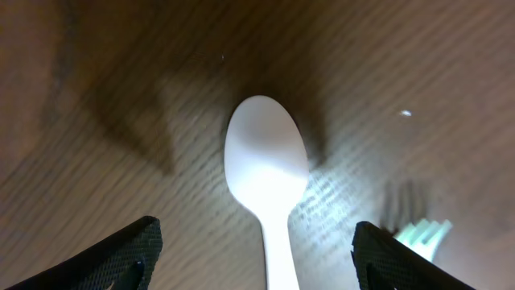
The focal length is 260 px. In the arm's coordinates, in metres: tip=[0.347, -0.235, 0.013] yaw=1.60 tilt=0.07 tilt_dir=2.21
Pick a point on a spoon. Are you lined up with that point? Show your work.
Spoon: at (267, 170)
Spot straight below the gripper: (252, 204)
Error right in the picture ≈ 0.007 m
Error up in the picture ≈ 0.018 m
Picture right, in the arm's axes = (cos(yaw), sin(yaw)) = (cos(1.60), sin(1.60)) = (-0.029, 1.000)
Picture up, in the arm's axes = (-sin(yaw), cos(yaw)) = (-1.000, -0.029)
Move = error right * picture right + error up * picture up = 0.007 * (-0.029, 1.000) + 0.018 * (-1.000, -0.029) = (-0.018, 0.006) m
Goal = tip + move = (0.347, -0.235) + (-0.018, 0.006) = (0.329, -0.229) m
Length of the move = sqrt((-0.018)^2 + 0.006^2) = 0.019 m
Lined up (within 0.02 m)? 0.019 < 0.02, so yes
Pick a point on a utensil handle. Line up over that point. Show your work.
Utensil handle: at (282, 275)
Spot straight below the gripper: (252, 204)
Error right in the picture ≈ 0.017 m
Error up in the picture ≈ -0.048 m
Picture right, in the arm's axes = (cos(yaw), sin(yaw)) = (cos(1.60), sin(1.60)) = (-0.029, 1.000)
Picture up, in the arm's axes = (-sin(yaw), cos(yaw)) = (-1.000, -0.029)
Move = error right * picture right + error up * picture up = 0.017 * (-0.029, 1.000) + (-0.048) * (-1.000, -0.029) = (0.048, 0.018) m
Goal = tip + move = (0.347, -0.235) + (0.048, 0.018) = (0.395, -0.217) m
Length of the move = sqrt(0.048^2 + 0.018^2) = 0.051 m
Lined up already (within 0.02 m)? 0.051 >= 0.02, so no
